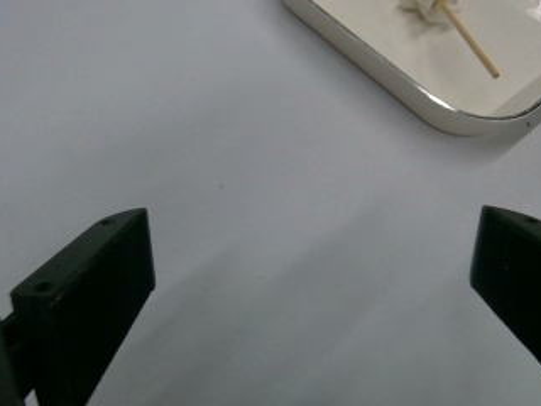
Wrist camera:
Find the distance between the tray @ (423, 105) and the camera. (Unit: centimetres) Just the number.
15.2
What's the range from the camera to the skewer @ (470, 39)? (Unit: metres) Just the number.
0.184
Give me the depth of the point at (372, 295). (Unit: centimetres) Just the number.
12.4
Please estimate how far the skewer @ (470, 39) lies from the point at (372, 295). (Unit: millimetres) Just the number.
145
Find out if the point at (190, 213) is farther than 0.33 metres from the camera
no
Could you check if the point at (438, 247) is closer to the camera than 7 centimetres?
no
